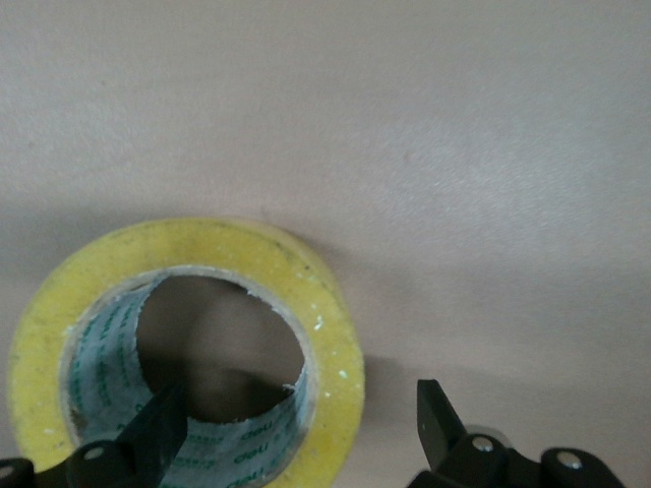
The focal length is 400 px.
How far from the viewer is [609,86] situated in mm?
153

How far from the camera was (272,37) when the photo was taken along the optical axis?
0.146 m

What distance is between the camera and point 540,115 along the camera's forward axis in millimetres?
153

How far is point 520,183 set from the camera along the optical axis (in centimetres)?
15.6

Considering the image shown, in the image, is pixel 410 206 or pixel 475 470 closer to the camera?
pixel 475 470

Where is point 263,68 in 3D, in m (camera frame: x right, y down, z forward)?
(-0.024, -0.066, 0.147)

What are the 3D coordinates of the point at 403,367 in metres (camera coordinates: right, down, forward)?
(0.031, 0.050, 0.161)

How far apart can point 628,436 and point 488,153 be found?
0.135 meters

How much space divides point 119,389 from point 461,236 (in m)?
0.146

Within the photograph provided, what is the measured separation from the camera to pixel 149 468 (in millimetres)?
117

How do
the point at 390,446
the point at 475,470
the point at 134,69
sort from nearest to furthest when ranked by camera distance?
the point at 475,470, the point at 134,69, the point at 390,446

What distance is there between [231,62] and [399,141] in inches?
2.75

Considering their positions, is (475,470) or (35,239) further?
(35,239)

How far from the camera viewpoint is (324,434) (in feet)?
0.417

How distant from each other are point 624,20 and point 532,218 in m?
0.082

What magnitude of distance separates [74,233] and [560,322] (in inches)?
7.80

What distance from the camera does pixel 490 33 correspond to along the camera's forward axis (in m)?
0.149

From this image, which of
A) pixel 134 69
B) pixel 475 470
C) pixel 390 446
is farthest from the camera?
pixel 390 446

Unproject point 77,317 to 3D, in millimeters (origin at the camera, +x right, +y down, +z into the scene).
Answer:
(-78, 23, 122)

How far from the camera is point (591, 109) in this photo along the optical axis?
0.153 m

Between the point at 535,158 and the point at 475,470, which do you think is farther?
the point at 535,158

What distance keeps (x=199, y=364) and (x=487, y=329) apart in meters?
0.120

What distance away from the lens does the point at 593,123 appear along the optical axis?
154 millimetres
